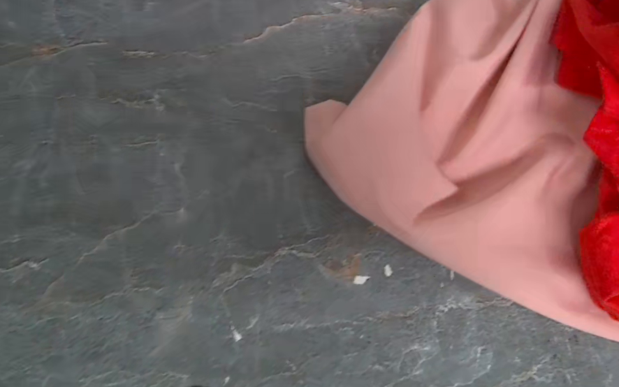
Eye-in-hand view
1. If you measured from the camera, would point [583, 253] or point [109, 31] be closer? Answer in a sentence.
Point [583, 253] is closer to the camera.
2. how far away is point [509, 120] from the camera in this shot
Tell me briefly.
Approximately 23.4cm.
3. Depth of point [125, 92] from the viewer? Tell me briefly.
Approximately 26.4cm.
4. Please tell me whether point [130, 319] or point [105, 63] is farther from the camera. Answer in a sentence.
Point [105, 63] is more distant.
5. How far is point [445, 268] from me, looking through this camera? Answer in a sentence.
The depth is 23.6cm.
